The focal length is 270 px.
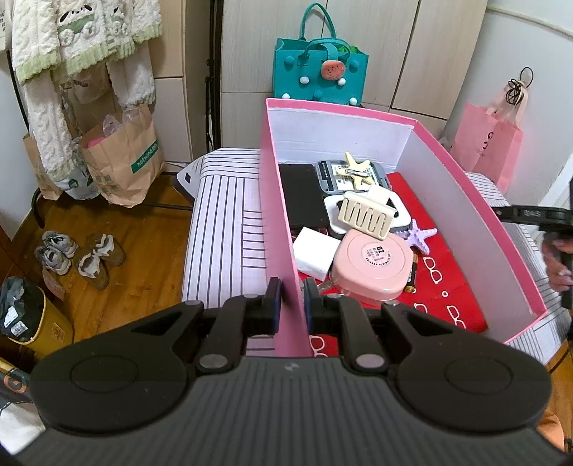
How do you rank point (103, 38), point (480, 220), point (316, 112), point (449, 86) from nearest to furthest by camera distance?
point (480, 220), point (316, 112), point (103, 38), point (449, 86)

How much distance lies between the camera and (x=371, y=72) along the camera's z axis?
0.917m

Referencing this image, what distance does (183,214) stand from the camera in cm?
114.3

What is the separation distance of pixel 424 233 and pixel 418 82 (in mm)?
1005

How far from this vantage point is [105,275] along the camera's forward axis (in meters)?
0.868

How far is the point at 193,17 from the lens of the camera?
80.1cm

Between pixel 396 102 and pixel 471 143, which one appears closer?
pixel 471 143

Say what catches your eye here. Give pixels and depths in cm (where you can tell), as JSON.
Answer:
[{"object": "purple starfish clip", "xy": [420, 238], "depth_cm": 26.6}, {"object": "white block", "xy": [314, 255], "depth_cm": 24.4}, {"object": "pink paper bag", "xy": [490, 143], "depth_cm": 76.5}, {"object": "battery", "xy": [412, 278], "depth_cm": 23.7}, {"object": "pink box", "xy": [276, 214]}, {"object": "pink round case", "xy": [372, 265], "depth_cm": 23.1}]

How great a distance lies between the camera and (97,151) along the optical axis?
0.732m

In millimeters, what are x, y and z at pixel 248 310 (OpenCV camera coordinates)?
(-16, 33, 96)

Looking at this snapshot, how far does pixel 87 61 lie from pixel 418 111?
4.261ft

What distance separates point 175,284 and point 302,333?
0.936m

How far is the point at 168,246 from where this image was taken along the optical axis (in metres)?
1.028

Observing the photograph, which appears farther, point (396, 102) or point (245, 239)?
point (396, 102)

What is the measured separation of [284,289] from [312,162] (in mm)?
237

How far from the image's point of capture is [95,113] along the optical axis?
92.0 cm

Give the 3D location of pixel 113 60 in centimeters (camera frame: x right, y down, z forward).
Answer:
(-57.3, -52.4, 60.7)

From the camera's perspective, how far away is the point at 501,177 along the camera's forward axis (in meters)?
0.719
